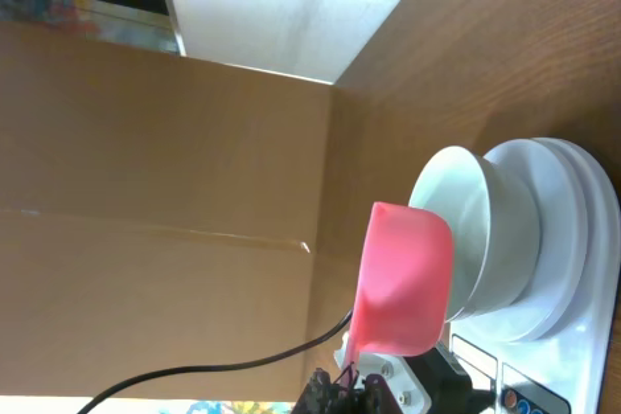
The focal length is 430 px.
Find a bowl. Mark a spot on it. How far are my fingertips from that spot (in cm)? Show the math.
Where the fingertips would meet: pixel (354, 395), depth ≈ 9.5 cm
Bowl: pixel (501, 216), depth ≈ 24.3 cm
Forward = object depth − fingertip depth = 24.3 − 9.5 = 14.8 cm
Right of the fingertips ≈ 8.3 cm
Down from the fingertips ≈ -4.7 cm
Straight-line distance = √(forward² + right² + down²) = √(14.8² + 8.3² + (-4.7)²) = 17.6 cm
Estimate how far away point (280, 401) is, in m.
1.084
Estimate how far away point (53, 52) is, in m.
0.935
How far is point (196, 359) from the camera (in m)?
1.032
